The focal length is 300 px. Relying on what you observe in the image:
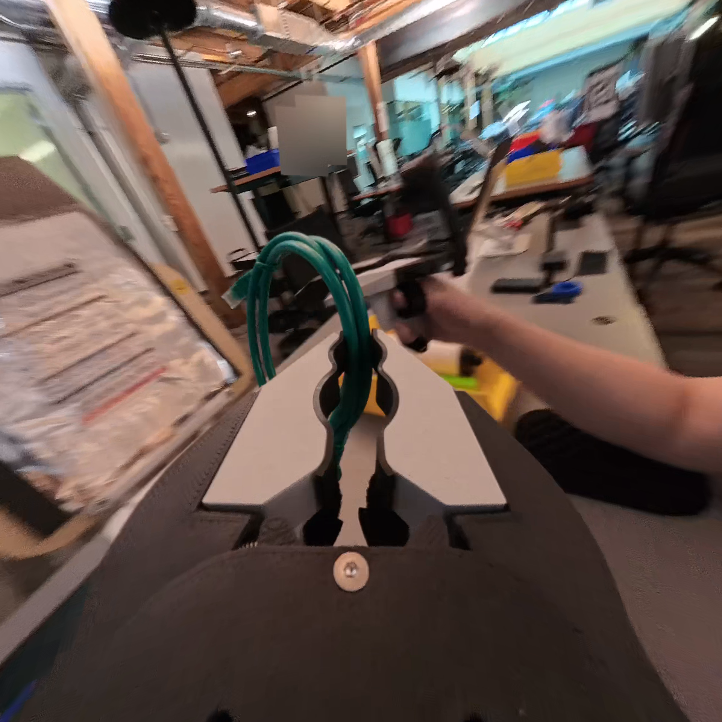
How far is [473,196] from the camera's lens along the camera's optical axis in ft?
5.842

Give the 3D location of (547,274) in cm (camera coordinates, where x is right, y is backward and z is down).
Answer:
(56.6, -91.9, -26.3)

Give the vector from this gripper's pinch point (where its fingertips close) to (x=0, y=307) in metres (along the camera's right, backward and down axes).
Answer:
(-0.386, -0.172, -0.043)

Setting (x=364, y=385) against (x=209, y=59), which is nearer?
(x=364, y=385)

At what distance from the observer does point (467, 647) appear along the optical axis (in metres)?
0.042

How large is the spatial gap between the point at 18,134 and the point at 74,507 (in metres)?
4.639

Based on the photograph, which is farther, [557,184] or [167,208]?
[167,208]

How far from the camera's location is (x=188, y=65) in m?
4.428

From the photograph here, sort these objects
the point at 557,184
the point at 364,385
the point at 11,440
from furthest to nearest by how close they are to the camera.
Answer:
the point at 557,184
the point at 11,440
the point at 364,385

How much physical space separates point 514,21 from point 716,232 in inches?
185.71

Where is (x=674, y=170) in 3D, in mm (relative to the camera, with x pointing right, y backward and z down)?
(1540, -1488, -936)

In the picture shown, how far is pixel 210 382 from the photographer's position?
462 mm

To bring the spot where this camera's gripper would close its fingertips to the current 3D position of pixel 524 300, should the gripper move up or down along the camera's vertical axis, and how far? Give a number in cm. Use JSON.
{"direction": "up", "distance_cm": 15.0}

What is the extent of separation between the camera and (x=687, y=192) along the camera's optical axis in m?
1.522

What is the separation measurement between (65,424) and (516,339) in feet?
1.653

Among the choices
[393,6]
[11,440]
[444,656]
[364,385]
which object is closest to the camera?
[444,656]

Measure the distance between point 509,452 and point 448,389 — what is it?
1.04 inches

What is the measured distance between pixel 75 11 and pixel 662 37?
3.305 metres

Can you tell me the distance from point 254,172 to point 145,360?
233.6 cm

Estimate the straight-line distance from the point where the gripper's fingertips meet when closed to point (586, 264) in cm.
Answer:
105.1

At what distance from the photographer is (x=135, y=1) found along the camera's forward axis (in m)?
1.307

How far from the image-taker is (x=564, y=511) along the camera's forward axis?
0.204 ft

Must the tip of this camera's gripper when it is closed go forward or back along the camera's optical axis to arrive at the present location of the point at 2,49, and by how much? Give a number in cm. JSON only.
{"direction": "forward", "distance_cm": 240.0}

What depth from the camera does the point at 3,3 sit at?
1896mm

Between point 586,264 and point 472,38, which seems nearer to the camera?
point 586,264

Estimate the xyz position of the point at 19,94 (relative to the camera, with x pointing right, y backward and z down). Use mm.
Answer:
(-3108, -2755, -2423)

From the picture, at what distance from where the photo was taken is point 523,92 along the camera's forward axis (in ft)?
16.309
